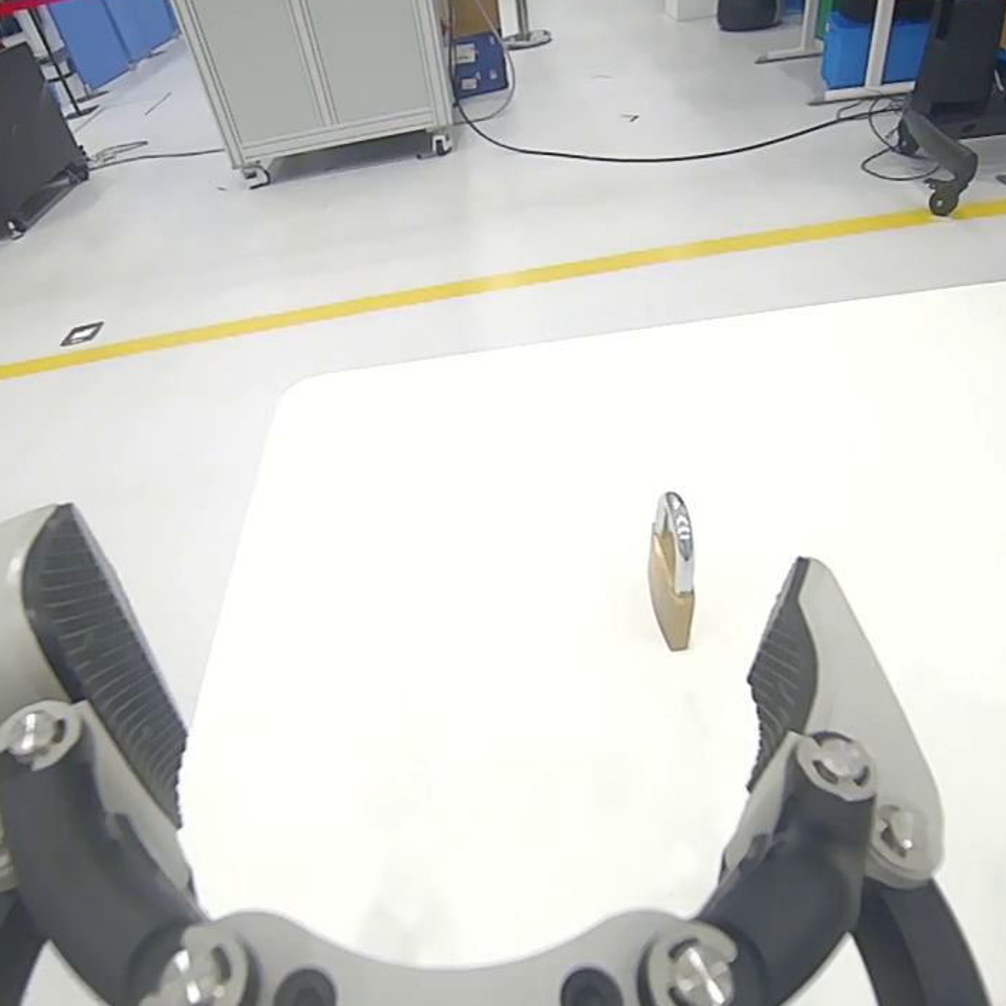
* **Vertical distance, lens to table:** 25.2 cm
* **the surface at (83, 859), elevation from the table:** 18.3 cm
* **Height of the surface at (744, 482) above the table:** 0.0 cm
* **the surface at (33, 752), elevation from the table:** 18.5 cm
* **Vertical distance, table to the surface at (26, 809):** 18.5 cm
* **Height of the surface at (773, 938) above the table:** 16.9 cm
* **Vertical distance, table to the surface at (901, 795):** 15.8 cm
